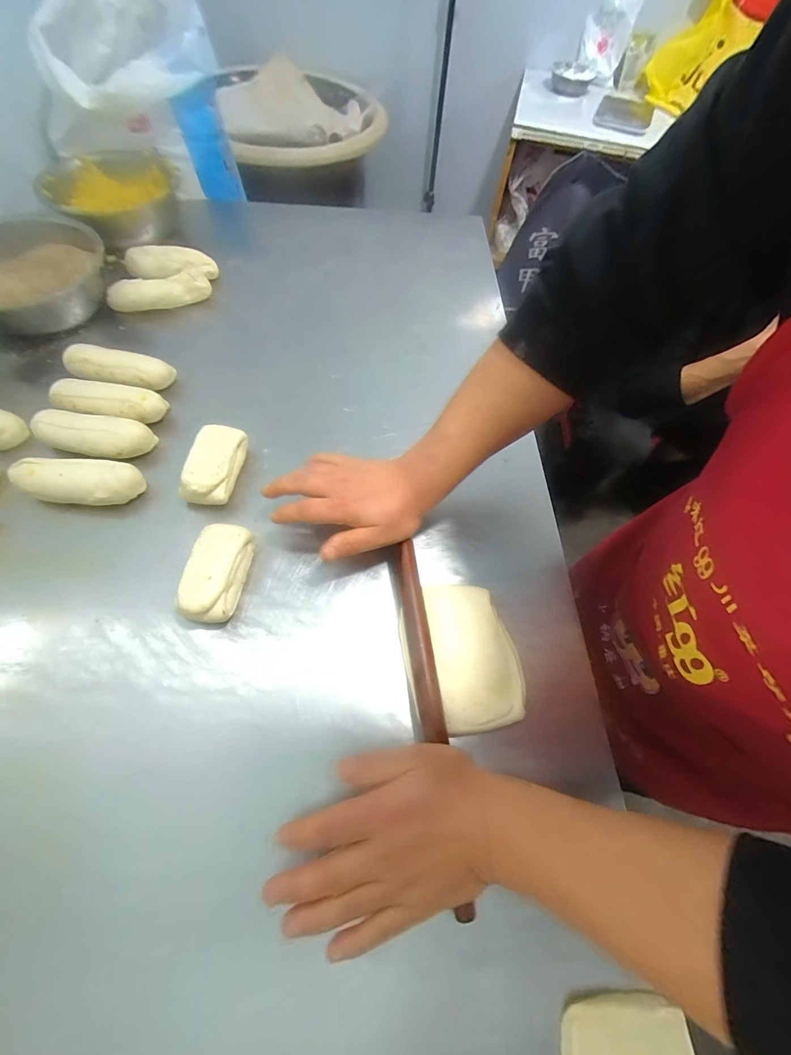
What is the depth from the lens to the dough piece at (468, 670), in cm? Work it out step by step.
Edges: (464, 585), (490, 731)
Physical size across the view ≈ 14.3 cm
Size in pixels = √((490 - 464)² + (731 - 585)²) = 148 px
Focal length ≈ 400 px
Distance from the camera = focal length · physical size / size in pixels = 400 · 14.3 / 148 = 38.6 cm
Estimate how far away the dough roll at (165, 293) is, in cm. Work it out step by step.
Edges: (106, 300), (212, 287)
Physical size across the view ≈ 15.7 cm
Size in pixels = √((212 - 106)² + (300 - 287)²) = 107 px
Distance from the camera = focal length · physical size / size in pixels = 400 · 15.7 / 107 = 58.7 cm
